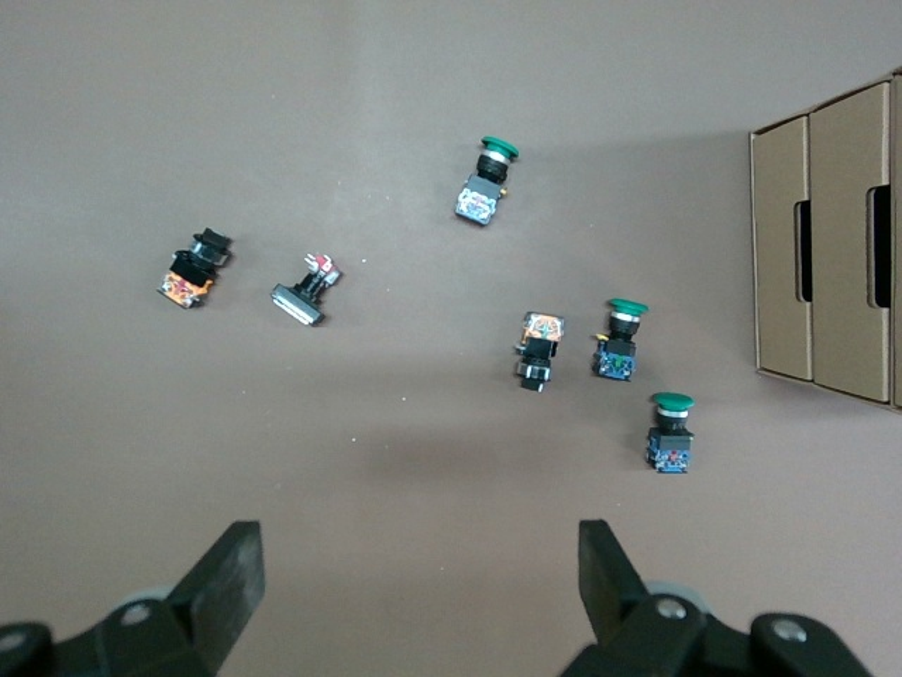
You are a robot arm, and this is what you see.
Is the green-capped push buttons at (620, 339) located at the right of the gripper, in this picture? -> Yes.
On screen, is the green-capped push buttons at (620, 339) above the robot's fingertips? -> Yes.
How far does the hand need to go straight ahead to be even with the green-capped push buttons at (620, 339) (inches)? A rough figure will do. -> Roughly 15 inches.
